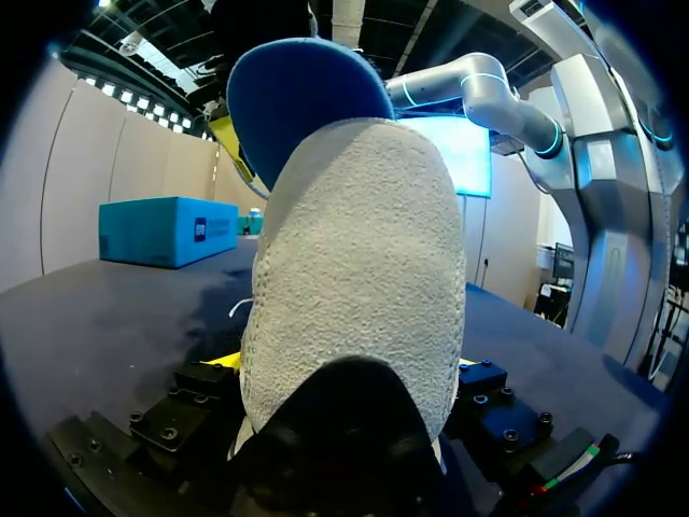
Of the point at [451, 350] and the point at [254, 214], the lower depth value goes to the point at [451, 350].
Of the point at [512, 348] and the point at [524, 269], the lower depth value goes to the point at [512, 348].
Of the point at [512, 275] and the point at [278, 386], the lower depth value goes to the point at [278, 386].
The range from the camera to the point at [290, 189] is 0.08 m.
